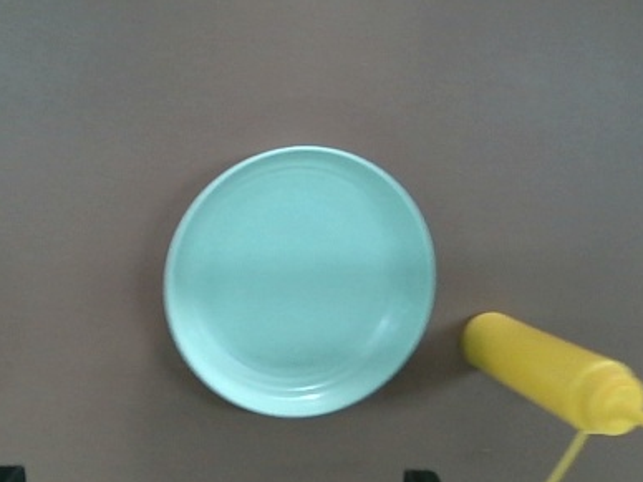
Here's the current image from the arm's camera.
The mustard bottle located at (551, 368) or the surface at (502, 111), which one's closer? mustard bottle located at (551, 368)
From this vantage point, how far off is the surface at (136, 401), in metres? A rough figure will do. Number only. 0.47
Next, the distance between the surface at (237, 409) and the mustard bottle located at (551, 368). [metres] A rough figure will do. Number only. 0.23
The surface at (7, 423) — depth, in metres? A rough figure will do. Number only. 0.44
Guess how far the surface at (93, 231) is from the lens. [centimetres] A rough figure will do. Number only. 44
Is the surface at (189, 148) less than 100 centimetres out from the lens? Yes
